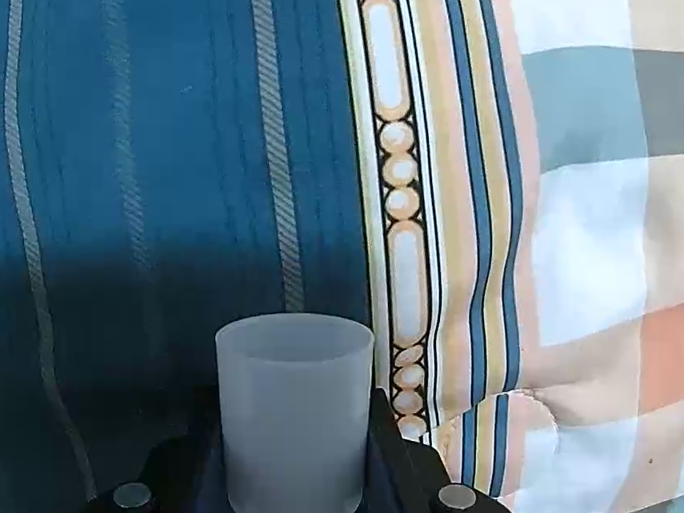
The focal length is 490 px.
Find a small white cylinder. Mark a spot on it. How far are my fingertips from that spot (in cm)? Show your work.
Where the fingertips would meet: at (298, 406), depth ≈ 12.9 cm
Small white cylinder: at (294, 373), depth ≈ 8.4 cm
Forward = object depth − fingertip depth = 8.4 − 12.9 = -4.5 cm
Right of the fingertips ≈ -0.1 cm
Down from the fingertips ≈ -1.9 cm
Distance = √(forward² + right² + down²) = √((-4.5)² + (-0.1)² + (-1.9)²) = 4.9 cm
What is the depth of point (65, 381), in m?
0.11
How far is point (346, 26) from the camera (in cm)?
9.3
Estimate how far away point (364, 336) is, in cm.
9.1
